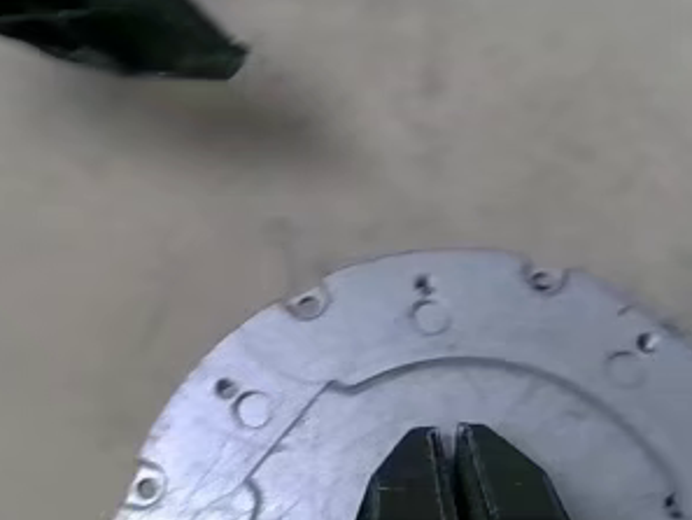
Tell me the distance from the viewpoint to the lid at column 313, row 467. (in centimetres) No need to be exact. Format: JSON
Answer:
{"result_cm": 10}
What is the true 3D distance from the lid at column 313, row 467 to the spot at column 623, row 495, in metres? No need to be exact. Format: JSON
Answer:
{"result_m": 0.04}
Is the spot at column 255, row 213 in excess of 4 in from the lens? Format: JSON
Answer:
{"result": true}
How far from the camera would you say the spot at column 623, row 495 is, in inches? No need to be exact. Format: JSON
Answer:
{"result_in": 4}
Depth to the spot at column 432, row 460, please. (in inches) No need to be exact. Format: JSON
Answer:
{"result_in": 4}
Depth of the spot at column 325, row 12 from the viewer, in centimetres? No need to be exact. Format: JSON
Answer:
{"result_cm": 19}
